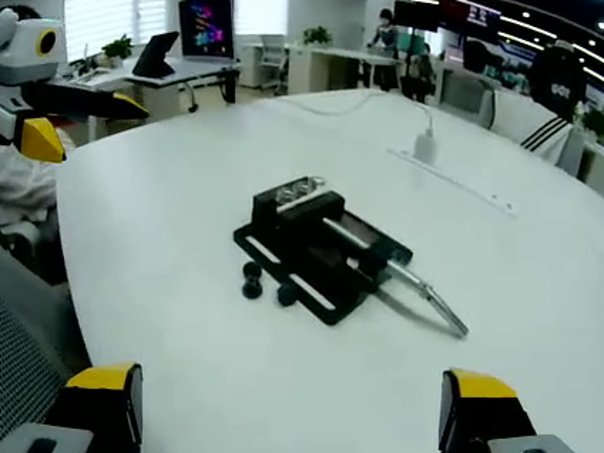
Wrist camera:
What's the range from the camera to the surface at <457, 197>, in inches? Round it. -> 18 in.
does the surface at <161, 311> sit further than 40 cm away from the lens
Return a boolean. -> False
